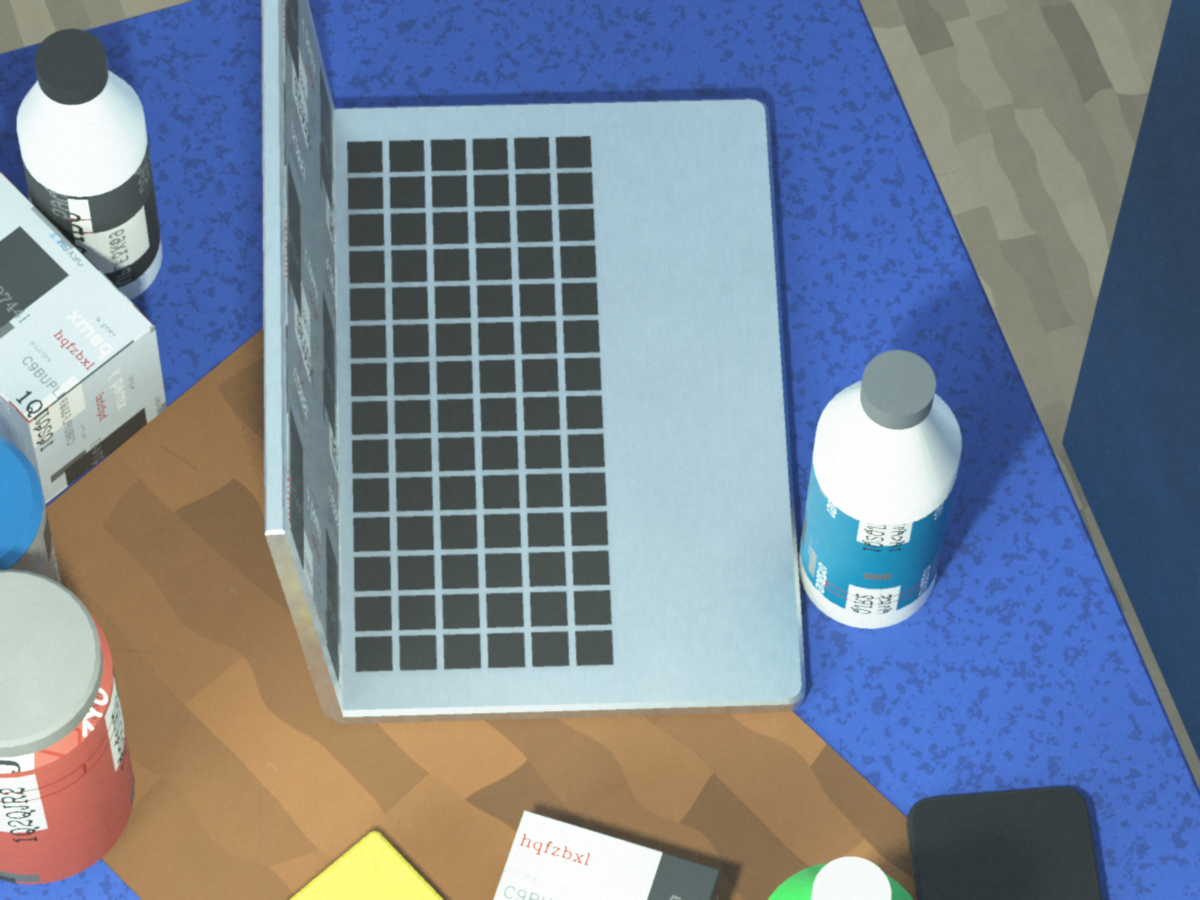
Along the viewing direction, how far away is the bottle at (91, 159)?
Approx. 194 centimetres
Tell me the distance from the camera to the laptop at (525, 402).
Approx. 201 centimetres
What depth would a depth sensor at the camera report for the surface at (211, 255)?
Approx. 206 centimetres
What is the distance between the surface at (363, 843) and the bottle at (91, 159), measured point to point?
Approx. 31 centimetres
please estimate depth for the surface at (323, 398)
Approx. 195 centimetres
Tell me the distance from the camera to the surface at (973, 150).
Approx. 304 centimetres
Find the depth of the surface at (589, 252).
Approx. 205 centimetres
how far is the surface at (589, 252) from the laptop at (525, 402) in real life
Approx. 8 centimetres
